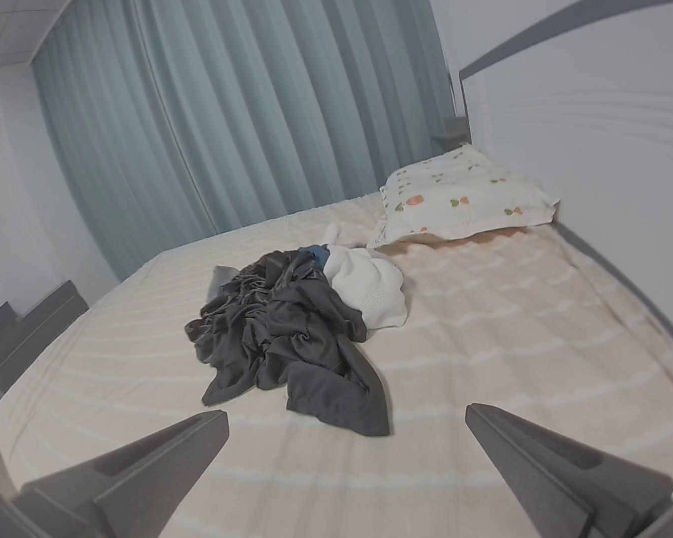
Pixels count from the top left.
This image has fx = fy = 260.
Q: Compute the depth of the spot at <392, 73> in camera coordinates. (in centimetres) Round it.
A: 121 cm
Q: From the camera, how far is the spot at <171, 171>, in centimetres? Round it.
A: 166 cm
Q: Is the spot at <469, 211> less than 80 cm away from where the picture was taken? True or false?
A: true
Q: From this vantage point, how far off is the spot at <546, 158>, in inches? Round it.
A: 18 in
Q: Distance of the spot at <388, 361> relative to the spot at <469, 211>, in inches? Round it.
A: 16 in
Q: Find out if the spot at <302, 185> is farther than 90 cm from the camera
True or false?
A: true
